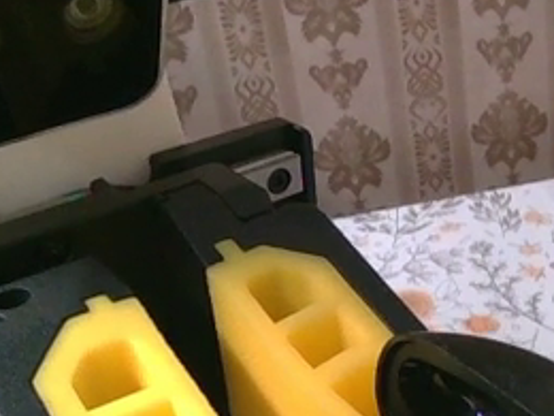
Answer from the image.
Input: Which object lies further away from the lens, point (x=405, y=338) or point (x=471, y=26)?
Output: point (x=471, y=26)
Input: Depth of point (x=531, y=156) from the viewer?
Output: 0.730 m
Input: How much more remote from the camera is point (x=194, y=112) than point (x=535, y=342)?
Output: 0.234 m
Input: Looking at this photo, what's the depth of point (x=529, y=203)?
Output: 0.627 m
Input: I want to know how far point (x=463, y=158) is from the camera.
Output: 0.730 m
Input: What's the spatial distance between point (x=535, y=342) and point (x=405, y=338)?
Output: 0.393 m
